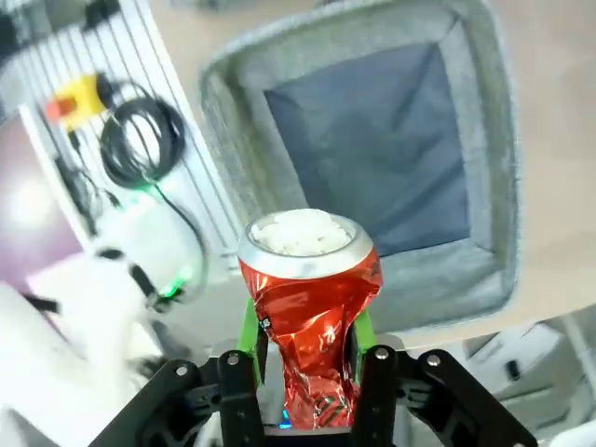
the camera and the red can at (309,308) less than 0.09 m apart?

Nope

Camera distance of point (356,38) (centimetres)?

Close to 24.7 cm.

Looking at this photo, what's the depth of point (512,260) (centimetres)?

I'd estimate 26.3 cm.

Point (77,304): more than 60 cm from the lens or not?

Nope

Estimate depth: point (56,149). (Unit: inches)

I'd estimate 20.1 in.

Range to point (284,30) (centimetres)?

Point (284,30) sits about 19.2 cm away.

